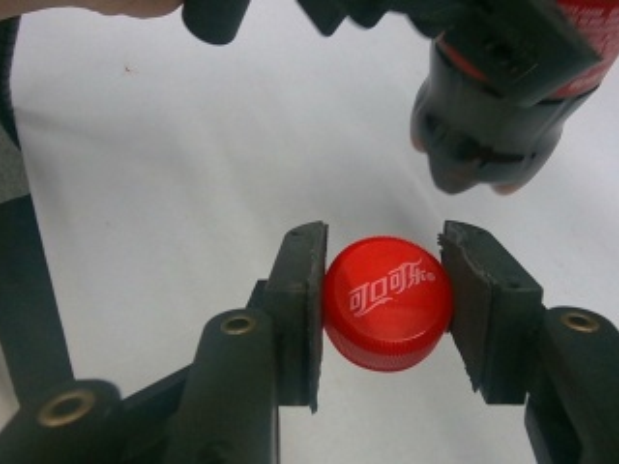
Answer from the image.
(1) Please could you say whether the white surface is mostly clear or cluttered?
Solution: Mostly clear
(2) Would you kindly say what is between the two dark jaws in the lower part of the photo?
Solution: A red bottle cap
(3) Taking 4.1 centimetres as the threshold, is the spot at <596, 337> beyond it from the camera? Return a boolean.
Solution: true
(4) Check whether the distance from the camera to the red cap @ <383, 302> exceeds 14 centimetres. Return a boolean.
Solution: false
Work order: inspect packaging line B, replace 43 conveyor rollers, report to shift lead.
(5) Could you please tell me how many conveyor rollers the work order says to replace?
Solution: 43 conveyor rollers
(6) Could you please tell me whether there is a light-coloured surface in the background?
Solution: Yes, there is.
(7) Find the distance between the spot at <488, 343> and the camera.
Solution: approximately 7.7 centimetres
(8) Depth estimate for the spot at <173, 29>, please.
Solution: approximately 34.6 centimetres
